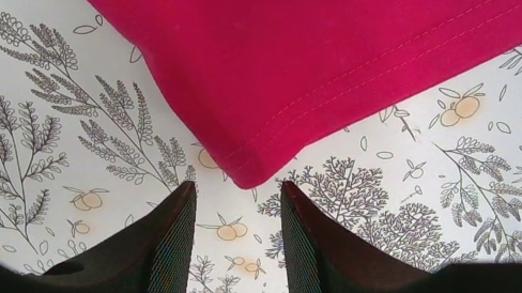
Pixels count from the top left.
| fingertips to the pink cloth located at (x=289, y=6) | 2.6 inches |
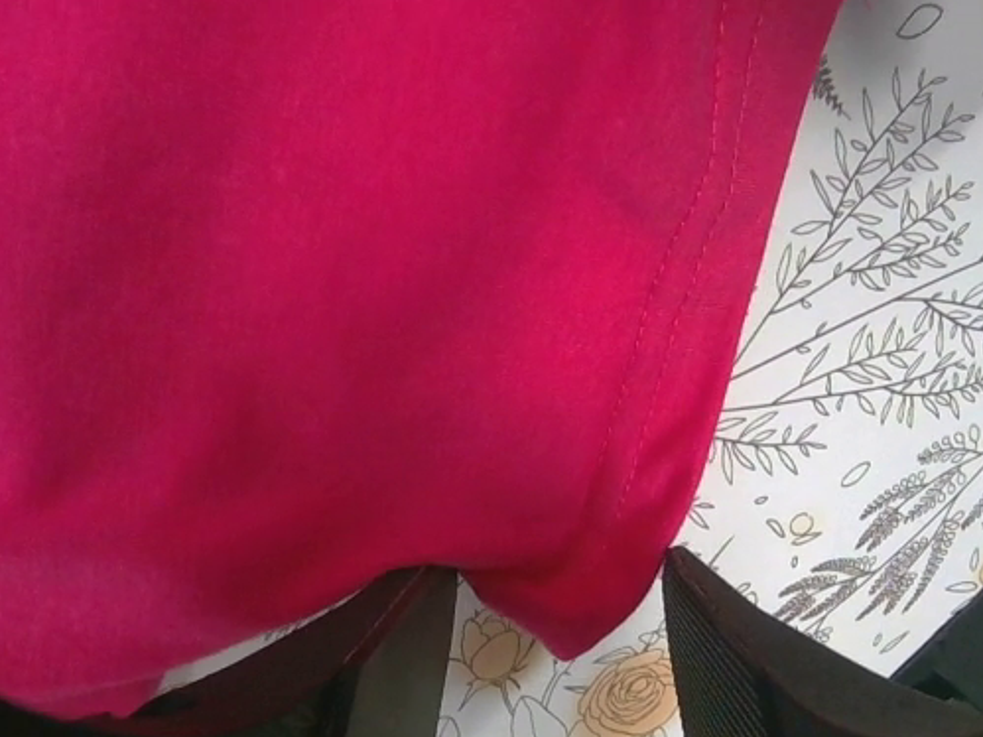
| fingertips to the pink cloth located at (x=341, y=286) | 2.5 inches |
